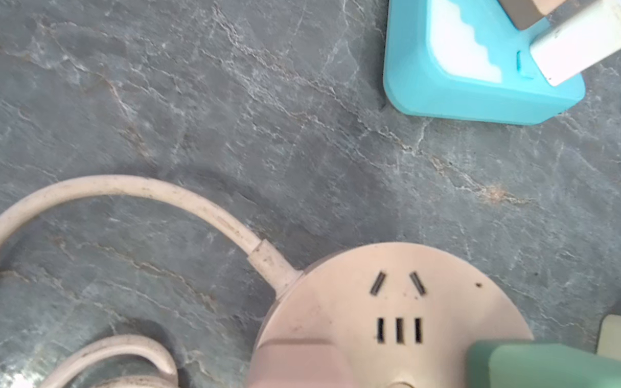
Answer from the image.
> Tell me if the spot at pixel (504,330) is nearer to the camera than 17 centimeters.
Yes.
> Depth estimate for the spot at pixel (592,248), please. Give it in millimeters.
251 millimeters.
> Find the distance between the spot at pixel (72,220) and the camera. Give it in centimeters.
14.6 centimeters.
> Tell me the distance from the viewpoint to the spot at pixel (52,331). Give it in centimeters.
13.6 centimeters.
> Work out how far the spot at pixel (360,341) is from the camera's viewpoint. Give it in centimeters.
10.2 centimeters.
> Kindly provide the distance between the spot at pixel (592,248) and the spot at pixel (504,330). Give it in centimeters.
19.4 centimeters.
